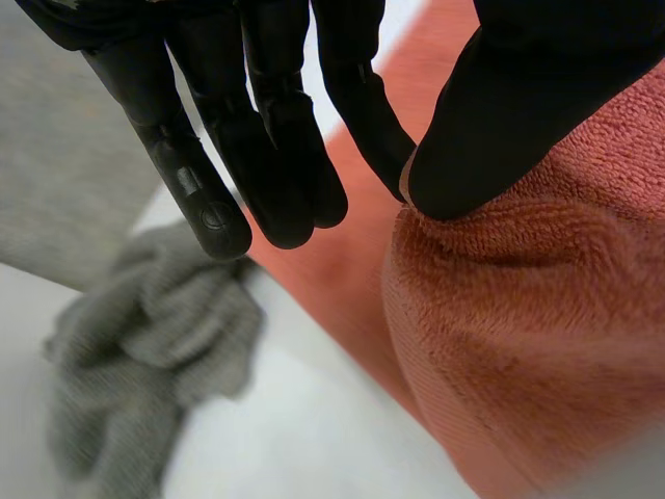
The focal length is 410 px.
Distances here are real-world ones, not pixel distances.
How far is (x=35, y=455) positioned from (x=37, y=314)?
0.226m

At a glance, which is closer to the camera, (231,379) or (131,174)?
(231,379)

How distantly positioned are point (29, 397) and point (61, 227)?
0.304m

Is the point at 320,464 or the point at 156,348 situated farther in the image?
the point at 156,348

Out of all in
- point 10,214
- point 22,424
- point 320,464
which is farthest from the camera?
point 10,214

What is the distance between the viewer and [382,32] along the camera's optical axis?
1.225 ft

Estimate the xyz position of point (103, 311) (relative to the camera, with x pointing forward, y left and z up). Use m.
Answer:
(0.274, 0.156, -0.040)

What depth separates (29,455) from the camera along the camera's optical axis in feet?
1.190

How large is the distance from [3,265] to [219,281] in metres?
0.486

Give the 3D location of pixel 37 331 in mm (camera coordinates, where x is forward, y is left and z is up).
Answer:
(498, 365, -96)

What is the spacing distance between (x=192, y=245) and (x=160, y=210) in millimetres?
336

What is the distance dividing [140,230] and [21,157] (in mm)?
180

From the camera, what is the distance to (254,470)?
0.802 feet

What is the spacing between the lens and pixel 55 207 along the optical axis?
1.986 feet

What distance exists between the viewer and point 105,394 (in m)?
0.264

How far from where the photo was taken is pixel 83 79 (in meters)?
0.563

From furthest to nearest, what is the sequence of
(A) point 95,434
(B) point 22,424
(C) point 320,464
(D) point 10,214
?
(D) point 10,214
(B) point 22,424
(A) point 95,434
(C) point 320,464

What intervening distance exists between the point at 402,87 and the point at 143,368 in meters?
0.280

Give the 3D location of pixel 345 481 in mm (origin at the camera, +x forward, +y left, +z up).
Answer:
(212, -6, -120)

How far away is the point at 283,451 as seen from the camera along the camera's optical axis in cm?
24.0

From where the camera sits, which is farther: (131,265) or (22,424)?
(22,424)

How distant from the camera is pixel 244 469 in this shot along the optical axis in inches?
9.78

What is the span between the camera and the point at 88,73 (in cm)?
56.4
